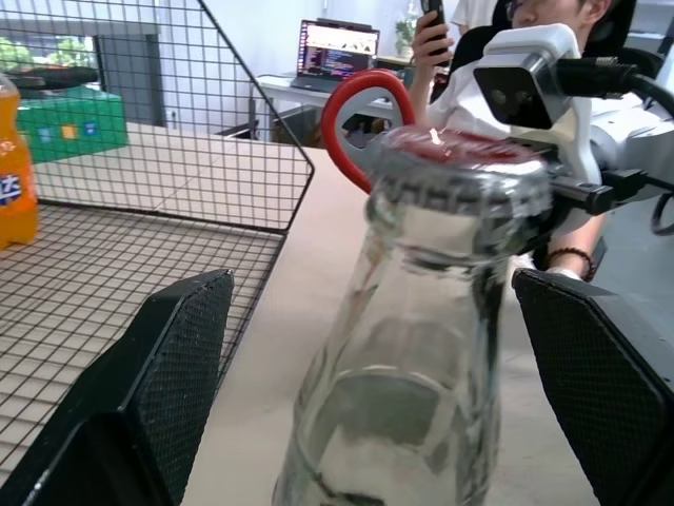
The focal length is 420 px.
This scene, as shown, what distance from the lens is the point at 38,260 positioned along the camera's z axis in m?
0.34

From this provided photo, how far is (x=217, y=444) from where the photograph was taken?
20.9 centimetres

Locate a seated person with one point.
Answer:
(453, 99)

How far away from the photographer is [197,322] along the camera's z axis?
0.252 ft

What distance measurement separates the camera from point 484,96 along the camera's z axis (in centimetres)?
23.2

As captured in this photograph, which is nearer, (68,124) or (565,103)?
(565,103)

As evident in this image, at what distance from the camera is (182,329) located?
0.235 feet

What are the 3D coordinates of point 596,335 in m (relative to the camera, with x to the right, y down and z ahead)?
(0.044, 0.014, 0.071)

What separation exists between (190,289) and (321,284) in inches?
10.34

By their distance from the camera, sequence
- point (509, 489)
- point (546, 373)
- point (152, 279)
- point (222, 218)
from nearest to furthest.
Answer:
1. point (546, 373)
2. point (509, 489)
3. point (152, 279)
4. point (222, 218)

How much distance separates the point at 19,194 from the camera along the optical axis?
0.33 meters

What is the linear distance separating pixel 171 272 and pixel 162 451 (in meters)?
0.31

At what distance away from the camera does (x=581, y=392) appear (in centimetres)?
7.0

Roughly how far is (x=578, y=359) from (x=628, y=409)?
0.47 inches

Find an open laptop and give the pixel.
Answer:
(338, 53)

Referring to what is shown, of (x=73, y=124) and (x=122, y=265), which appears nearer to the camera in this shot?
(x=122, y=265)

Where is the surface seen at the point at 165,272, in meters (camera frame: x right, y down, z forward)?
(-0.145, 0.015, 0.346)

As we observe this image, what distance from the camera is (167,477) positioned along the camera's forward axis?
0.202 ft

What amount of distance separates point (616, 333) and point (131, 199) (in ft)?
1.60
